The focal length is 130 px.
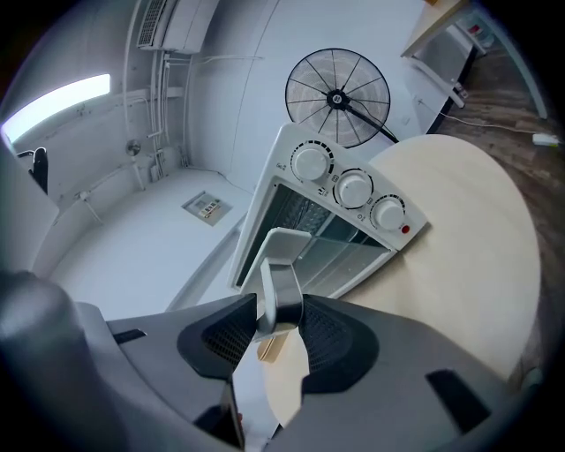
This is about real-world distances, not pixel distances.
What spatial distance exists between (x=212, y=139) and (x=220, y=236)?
147.2 cm

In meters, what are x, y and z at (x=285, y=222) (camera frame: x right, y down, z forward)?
(0.008, -0.008, 0.215)

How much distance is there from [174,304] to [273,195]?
1.31 metres

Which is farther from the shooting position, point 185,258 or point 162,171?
point 162,171

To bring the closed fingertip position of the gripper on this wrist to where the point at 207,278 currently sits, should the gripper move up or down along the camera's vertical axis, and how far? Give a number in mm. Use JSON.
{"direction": "down", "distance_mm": 444}

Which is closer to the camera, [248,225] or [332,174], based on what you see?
[332,174]

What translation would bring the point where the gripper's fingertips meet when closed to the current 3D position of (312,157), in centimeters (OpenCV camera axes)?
(4.1, -12.9, 2.5)

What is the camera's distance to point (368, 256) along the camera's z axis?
20.3cm

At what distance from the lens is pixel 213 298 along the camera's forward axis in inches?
42.17

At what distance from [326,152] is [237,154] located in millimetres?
1952

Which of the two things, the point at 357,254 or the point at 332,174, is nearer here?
the point at 332,174

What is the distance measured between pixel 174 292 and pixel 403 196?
4.637ft

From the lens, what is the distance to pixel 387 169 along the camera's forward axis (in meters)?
0.34

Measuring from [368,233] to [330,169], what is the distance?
0.11 metres

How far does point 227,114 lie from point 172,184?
125.6 cm

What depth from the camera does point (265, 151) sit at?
5.111 ft

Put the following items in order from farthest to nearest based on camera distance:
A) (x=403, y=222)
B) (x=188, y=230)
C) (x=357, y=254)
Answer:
(x=188, y=230) → (x=357, y=254) → (x=403, y=222)

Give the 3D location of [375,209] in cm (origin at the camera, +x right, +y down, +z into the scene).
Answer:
(12.4, -2.4, 15.3)

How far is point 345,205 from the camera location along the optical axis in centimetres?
16.1

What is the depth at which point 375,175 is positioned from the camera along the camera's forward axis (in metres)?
0.14

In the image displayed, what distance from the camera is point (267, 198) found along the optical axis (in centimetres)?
18.9

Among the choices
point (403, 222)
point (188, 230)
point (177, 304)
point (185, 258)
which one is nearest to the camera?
point (403, 222)

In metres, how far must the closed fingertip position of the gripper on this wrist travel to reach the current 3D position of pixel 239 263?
0.19

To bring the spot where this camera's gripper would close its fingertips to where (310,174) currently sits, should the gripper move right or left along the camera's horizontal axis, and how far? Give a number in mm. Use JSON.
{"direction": "right", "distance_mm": 40}

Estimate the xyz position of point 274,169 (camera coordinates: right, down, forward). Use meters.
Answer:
(-0.009, -0.076, 0.163)

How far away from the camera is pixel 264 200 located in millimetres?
191

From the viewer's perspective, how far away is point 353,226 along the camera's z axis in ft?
0.61
